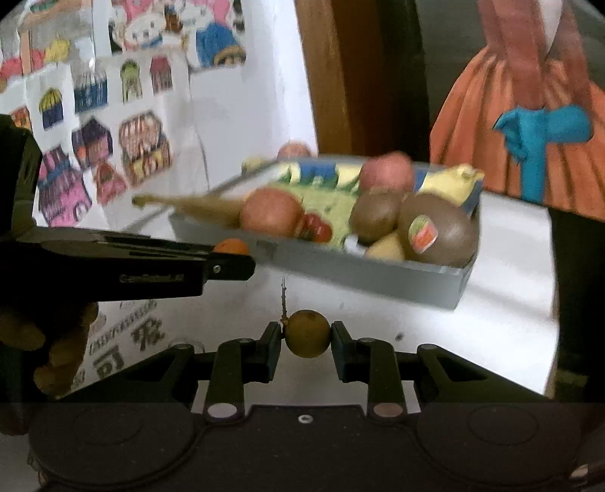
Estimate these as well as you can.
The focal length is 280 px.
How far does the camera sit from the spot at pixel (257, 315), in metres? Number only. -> 0.222
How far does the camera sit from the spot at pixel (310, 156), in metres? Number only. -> 0.511
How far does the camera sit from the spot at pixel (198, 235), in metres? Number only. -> 0.315
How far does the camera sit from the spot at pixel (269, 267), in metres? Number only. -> 0.271
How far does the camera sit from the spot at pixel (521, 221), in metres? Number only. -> 0.279
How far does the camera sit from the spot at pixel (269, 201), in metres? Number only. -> 0.257
